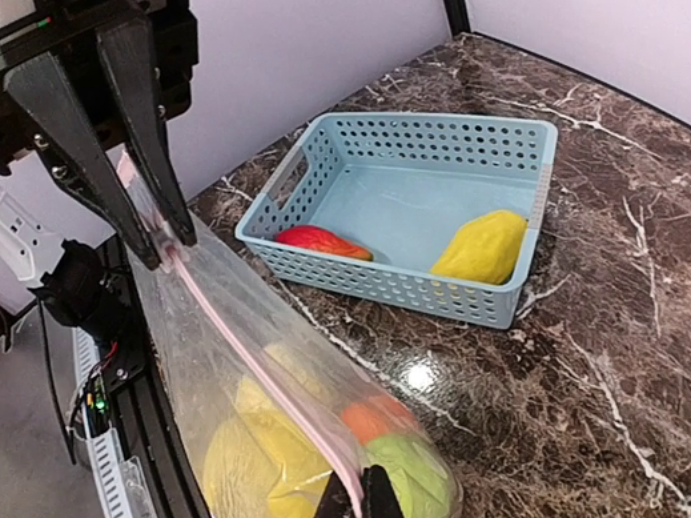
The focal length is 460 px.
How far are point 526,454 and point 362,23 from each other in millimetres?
687

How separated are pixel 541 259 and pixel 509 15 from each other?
487 millimetres

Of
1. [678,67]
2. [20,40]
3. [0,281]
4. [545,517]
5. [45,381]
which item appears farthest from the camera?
[0,281]

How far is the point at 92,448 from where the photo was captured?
45.3cm

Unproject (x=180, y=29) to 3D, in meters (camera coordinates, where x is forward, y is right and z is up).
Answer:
(0.154, -0.065, 0.089)

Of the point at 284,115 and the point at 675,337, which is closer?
the point at 675,337

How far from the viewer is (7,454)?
488mm

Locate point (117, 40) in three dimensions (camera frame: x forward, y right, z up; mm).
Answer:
(125, -75, 71)

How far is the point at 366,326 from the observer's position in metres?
0.446

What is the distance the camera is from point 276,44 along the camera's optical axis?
2.155ft

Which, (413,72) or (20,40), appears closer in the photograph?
(20,40)

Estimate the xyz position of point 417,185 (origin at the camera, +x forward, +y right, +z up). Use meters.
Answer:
(0.539, 0.086, 0.088)

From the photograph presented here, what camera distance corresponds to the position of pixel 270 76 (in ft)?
2.243

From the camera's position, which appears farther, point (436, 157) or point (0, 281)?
point (0, 281)

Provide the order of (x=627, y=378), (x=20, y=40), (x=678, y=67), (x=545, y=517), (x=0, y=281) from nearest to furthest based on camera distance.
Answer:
(x=20, y=40), (x=545, y=517), (x=627, y=378), (x=678, y=67), (x=0, y=281)

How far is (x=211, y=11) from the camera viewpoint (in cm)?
57.9

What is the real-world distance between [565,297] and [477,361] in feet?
0.340

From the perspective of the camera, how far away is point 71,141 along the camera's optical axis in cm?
11.9

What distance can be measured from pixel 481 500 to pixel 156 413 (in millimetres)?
348

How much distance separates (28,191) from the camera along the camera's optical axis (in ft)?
1.952

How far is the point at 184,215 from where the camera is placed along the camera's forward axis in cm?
13.7

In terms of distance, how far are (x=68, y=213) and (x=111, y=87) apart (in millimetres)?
648

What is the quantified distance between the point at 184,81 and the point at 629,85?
62.1 centimetres
